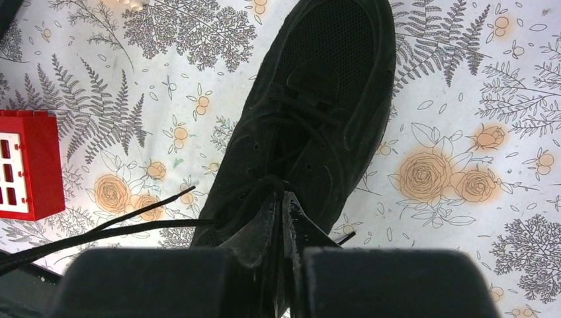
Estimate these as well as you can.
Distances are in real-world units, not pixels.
Question: For the log: distance between pixel column 186, row 93 and pixel column 126, row 168? Use a full sentence.
Answer: The real-world distance between pixel column 186, row 93 and pixel column 126, row 168 is approximately 9.7 centimeters.

Question: depth of pixel column 42, row 23
Tell me briefly.
Answer: Pixel column 42, row 23 is at a depth of 26.2 centimeters.

Question: which one closer to camera, pixel column 126, row 168 or pixel column 489, row 32? Use a full sentence.
Answer: Out of pixel column 126, row 168 and pixel column 489, row 32, closest to the camera is pixel column 489, row 32.

Question: What's the z-distance of pixel column 378, row 149 from the camera? Use a full sentence.
Answer: By my estimate, pixel column 378, row 149 is 23.6 centimeters from the camera.

Question: Pixel column 42, row 23 to pixel column 485, row 212, how far? Use a full sentence.
Answer: The actual distance between pixel column 42, row 23 and pixel column 485, row 212 is close to 42.4 centimeters.

